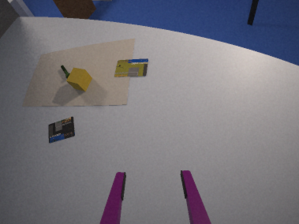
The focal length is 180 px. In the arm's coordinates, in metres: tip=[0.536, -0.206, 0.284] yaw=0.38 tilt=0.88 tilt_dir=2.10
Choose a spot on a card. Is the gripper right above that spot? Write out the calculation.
Card: pixel (132, 68)
Where the gripper would land if lowered straight down: (174, 177)
Error right in the image ≈ -0.090 m
Error up in the image ≈ 0.270 m
Image right, in the arm's axes = (cos(yaw), sin(yaw)) = (cos(0.38), sin(0.38)) = (0.929, 0.371)
Image up, in the arm's axes = (-sin(yaw), cos(yaw)) = (-0.371, 0.929)
Move = error right × image right + error up × image up = -0.090 × (0.929, 0.371) + 0.270 × (-0.371, 0.929) = (-0.184, 0.217) m
Target = tip + move = (0.536, -0.206) + (-0.184, 0.217) = (0.352, 0.011) m
Distance to move = √((-0.184)² + 0.217²) = 0.285 m
Lined up (within 0.02 m)? 0.285 ≥ 0.02, so no
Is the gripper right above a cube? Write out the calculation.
Cube: pixel (79, 79)
Where the gripper would land if lowered straight down: (174, 177)
Error right in the image ≈ -0.215 m
Error up in the image ≈ 0.230 m
Image right, in the arm's axes = (cos(yaw), sin(yaw)) = (cos(0.38), sin(0.38)) = (0.929, 0.371)
Image up, in the arm's axes = (-sin(yaw), cos(yaw)) = (-0.371, 0.929)
Move = error right × image right + error up × image up = -0.215 × (0.929, 0.371) + 0.230 × (-0.371, 0.929) = (-0.285, 0.134) m
Target = tip + move = (0.536, -0.206) + (-0.285, 0.134) = (0.251, -0.072) m
Distance to move = √((-0.285)² + 0.134²) = 0.315 m
Lined up (within 0.02 m)? 0.315 ≥ 0.02, so no
